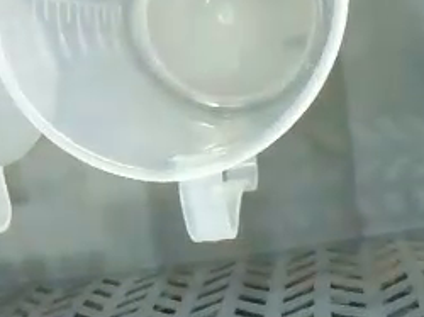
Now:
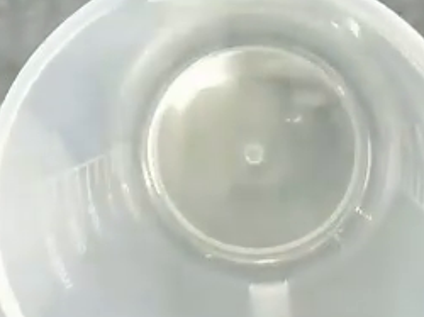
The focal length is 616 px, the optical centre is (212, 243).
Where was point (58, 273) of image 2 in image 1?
[3, 51]
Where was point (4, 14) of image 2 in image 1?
out of view
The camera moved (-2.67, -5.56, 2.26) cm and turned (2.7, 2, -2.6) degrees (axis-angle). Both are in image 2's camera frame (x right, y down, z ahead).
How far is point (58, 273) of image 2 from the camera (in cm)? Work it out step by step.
Match in image 1: (3, 51)
Lens distortion: too large to triangulate
Depth by eye ≈ 13.7 cm
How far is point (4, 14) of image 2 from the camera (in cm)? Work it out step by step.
Match in image 1: out of view, so can't triangulate
Depth by eye ≈ 22.8 cm
